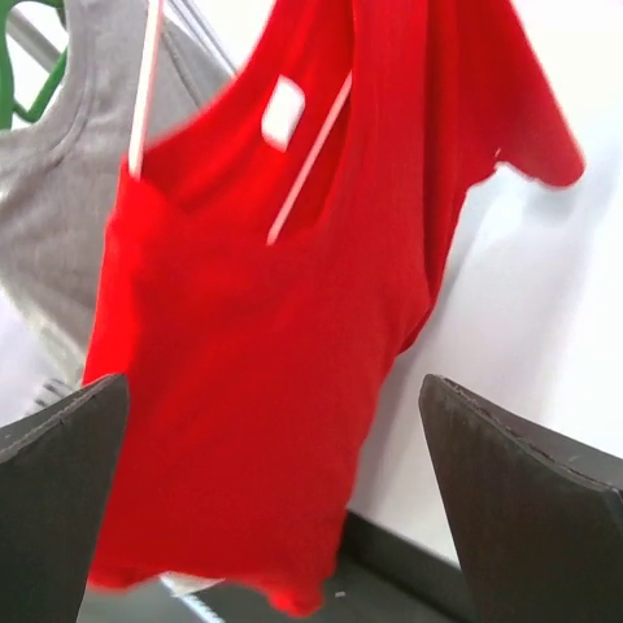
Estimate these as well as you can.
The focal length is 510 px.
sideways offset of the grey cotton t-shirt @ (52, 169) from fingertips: left: 13.6 centimetres
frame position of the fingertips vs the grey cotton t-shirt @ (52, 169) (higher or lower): lower
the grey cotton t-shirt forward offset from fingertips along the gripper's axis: 18.0 centimetres
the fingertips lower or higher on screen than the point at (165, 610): higher
